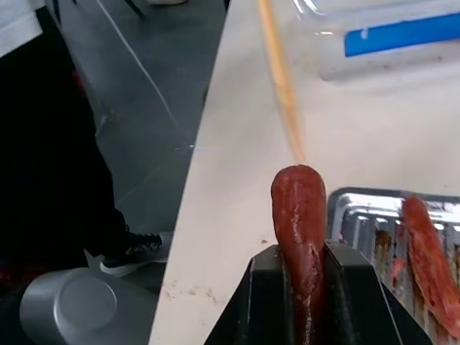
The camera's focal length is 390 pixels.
(1) What is the longest measurement of the sausage located at 434,279 in inches?
Solution: 3.6 inches.
(2) What would you say the width of the sausage located at 434,279 is in inches?
Solution: 0.8 inches.
